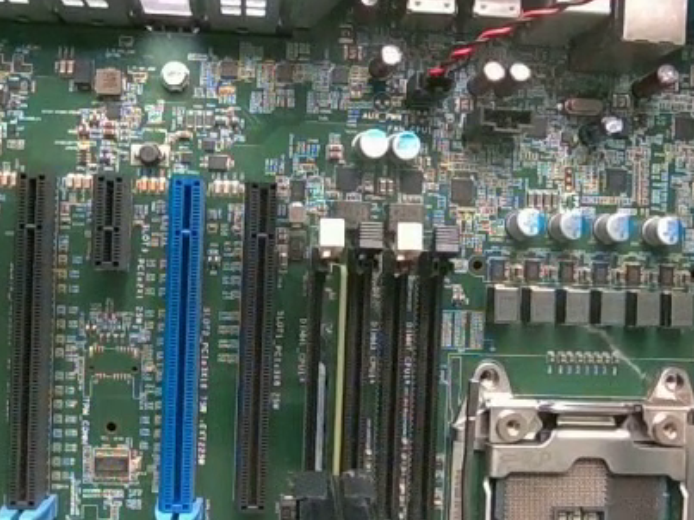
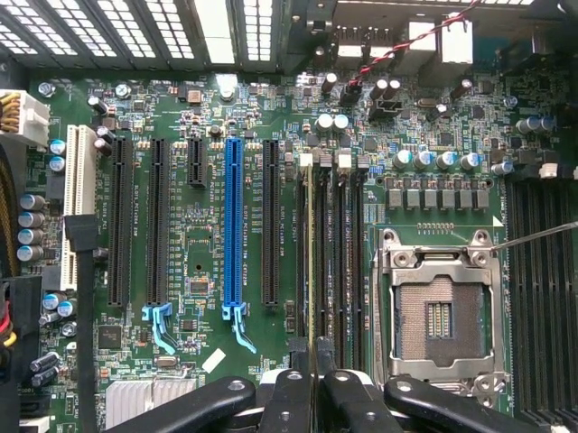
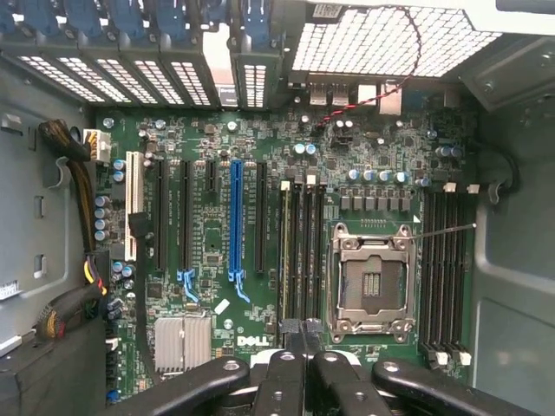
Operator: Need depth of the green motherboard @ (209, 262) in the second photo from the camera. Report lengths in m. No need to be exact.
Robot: 0.20 m.
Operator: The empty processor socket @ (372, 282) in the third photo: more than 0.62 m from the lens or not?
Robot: No.
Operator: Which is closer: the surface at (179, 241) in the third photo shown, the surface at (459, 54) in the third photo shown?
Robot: The surface at (459, 54) in the third photo shown.
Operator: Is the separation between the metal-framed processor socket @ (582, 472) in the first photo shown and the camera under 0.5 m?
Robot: Yes.
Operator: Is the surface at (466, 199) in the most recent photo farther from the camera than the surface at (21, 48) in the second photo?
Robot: Yes.
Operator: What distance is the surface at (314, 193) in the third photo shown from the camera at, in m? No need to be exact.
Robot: 0.29 m.
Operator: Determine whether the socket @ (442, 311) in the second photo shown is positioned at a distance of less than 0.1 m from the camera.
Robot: No.
